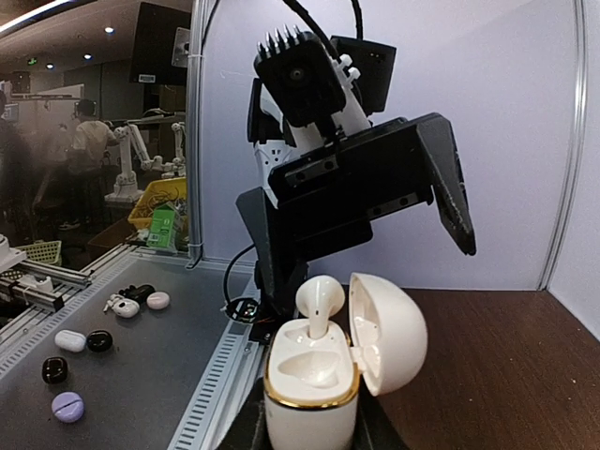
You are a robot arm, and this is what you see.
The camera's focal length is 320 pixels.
Can you estimate how far the surface at (457, 157) is from the surface at (49, 376) (cm)? No need to be exact.
The distance is about 57 cm.

Answer this for the image: the surface at (457, 157) closer to the camera than the surface at (67, 15)?
Yes.

Given the surface at (112, 59) and the surface at (211, 404), return the one closer to the camera.
Pretty sure it's the surface at (211, 404).

Please determine how far apart the surface at (52, 50) and the surface at (112, 59) are. In cm, please. No need to be exact.
124 cm

What's the range from the camera to the surface at (49, 376) (cm)? No need to be exact.
I'd estimate 33 cm.

Which lies at the greater depth: the surface at (192, 238) or the surface at (52, 50)?
The surface at (52, 50) is farther.

I need the actual distance from the surface at (211, 404) to the surface at (67, 15), not the on-screen one. In cm, please. No need to be exact.
Estimated: 517 cm.

